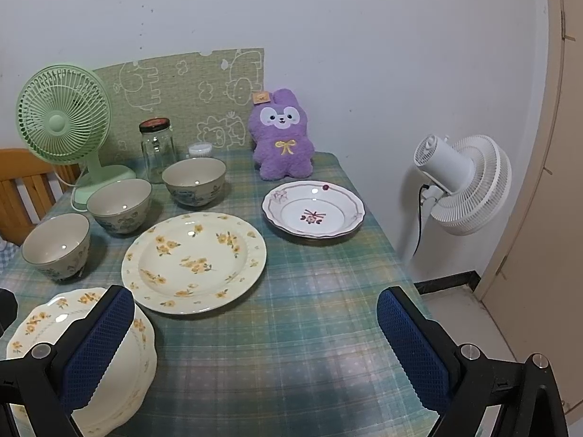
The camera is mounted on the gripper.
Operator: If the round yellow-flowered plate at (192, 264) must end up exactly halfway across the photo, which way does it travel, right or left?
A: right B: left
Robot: A: right
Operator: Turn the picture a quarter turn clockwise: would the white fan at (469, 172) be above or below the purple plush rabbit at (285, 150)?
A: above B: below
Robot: B: below
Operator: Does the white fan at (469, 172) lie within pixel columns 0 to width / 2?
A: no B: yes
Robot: A: no
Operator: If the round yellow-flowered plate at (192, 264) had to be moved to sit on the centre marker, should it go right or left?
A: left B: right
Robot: B: right
